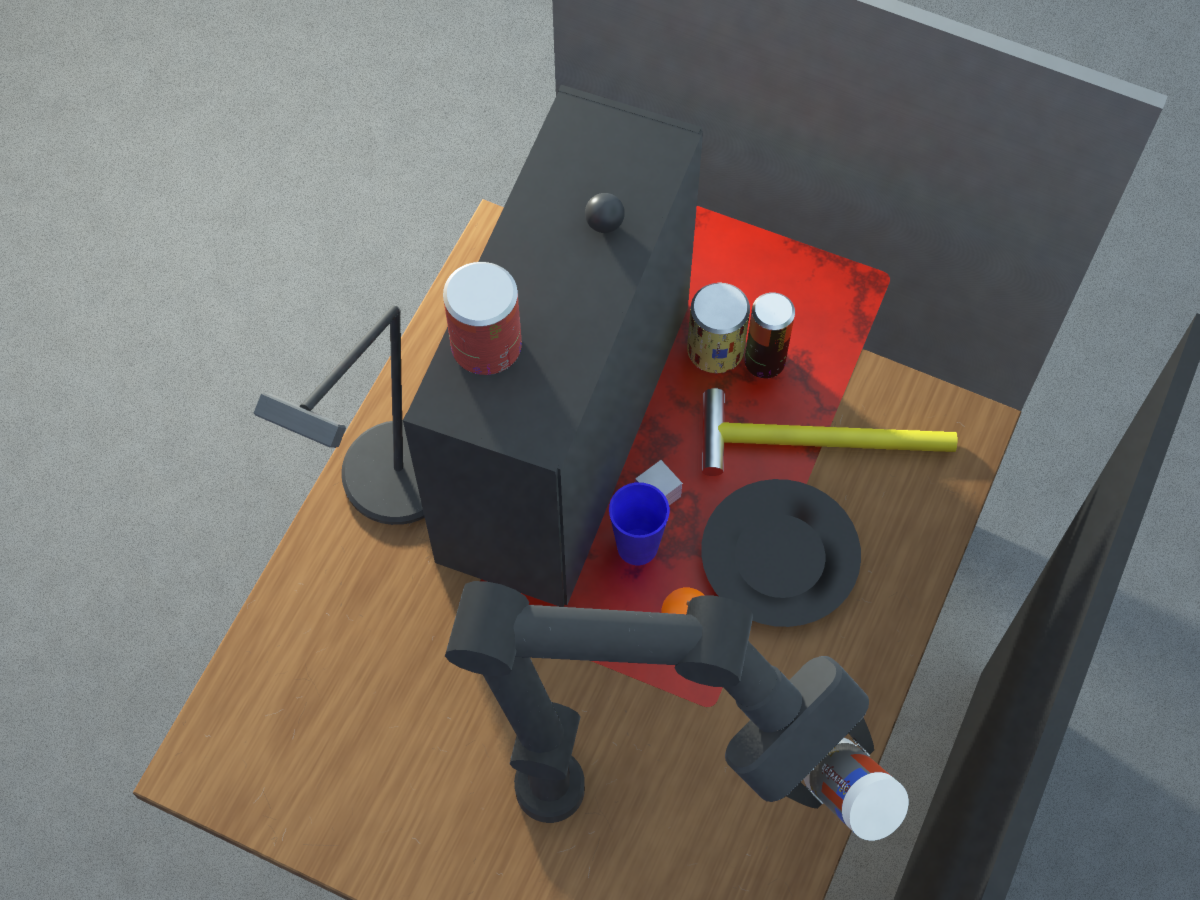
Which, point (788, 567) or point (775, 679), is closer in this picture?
point (775, 679)

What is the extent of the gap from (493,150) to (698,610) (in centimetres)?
205.9

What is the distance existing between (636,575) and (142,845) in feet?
3.98

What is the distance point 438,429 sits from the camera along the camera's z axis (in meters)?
1.80

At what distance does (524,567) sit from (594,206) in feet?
1.45

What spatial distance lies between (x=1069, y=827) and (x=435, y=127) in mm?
1799

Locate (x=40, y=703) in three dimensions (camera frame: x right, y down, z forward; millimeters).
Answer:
(-958, 434, 3017)

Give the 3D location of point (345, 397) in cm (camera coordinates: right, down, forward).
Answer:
(-47.3, -9.8, 327.4)

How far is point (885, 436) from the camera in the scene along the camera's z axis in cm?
220.2

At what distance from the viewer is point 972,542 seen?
3.15 m

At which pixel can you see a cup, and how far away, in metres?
[638, 518], 2.148 metres

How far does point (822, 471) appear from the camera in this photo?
220.9 centimetres

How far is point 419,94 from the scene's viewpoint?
3.58 m

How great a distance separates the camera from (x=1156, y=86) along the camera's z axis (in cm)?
358.3

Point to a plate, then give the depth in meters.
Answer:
(781, 552), 2.157 meters

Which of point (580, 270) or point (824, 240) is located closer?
point (580, 270)

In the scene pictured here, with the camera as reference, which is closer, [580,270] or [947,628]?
[580,270]

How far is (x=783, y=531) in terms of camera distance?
2.17 metres

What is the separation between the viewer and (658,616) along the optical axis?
1.61 meters
